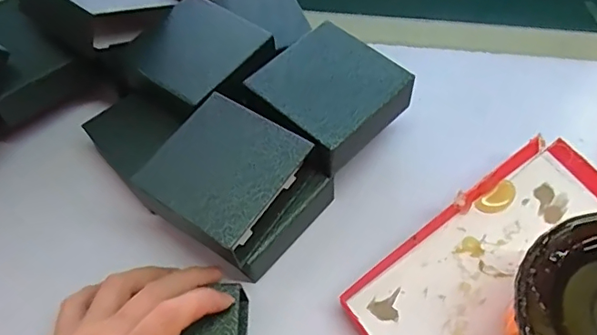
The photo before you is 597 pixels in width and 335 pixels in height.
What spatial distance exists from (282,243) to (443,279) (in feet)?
0.380

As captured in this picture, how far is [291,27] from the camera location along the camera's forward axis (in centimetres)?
46.8

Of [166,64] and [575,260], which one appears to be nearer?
[575,260]

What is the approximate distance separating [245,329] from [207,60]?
7.89 inches

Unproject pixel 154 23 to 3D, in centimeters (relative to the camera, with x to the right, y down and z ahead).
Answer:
(-12.0, -12.0, 42.5)

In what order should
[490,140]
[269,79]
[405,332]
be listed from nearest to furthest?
[405,332]
[269,79]
[490,140]

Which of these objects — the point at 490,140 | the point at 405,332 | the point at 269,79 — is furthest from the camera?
the point at 490,140

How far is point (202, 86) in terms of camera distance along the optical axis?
382 mm

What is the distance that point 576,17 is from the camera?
1.658 ft

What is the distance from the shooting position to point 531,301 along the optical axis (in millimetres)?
270

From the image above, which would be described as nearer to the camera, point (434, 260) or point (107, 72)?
point (434, 260)

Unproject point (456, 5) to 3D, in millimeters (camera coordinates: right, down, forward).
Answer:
(166, -170, 537)

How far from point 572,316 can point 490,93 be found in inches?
8.96

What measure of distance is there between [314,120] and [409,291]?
0.135 metres

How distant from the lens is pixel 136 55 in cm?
42.2

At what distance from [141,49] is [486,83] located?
0.297 metres

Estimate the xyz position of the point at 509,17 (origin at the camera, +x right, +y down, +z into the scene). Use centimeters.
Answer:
(21.6, -15.4, 52.5)

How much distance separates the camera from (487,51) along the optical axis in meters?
0.473

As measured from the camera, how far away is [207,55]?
39.4cm

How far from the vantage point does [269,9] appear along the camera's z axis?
472 millimetres

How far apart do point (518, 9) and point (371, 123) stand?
0.877 ft

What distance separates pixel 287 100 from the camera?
0.369m

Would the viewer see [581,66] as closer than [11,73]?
No
